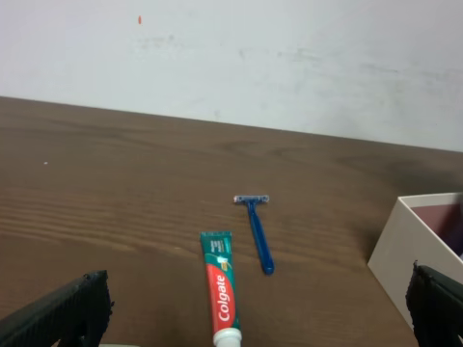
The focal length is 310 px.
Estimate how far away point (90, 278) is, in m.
0.09
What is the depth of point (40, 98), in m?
0.60
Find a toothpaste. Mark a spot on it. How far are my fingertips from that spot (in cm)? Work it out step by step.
Where the fingertips would meet: at (250, 285), depth ≈ 9.5 cm
Toothpaste: at (215, 240), depth ≈ 32.5 cm
Ahead = object depth - fingertip depth = 32.5 - 9.5 = 23.0 cm
Right of the fingertips ≈ -3.8 cm
Down from the fingertips ≈ 3.5 cm
Total distance = √(ahead² + right² + down²) = √(23.0² + (-3.8)² + 3.5²) = 23.6 cm
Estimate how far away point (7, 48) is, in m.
0.55
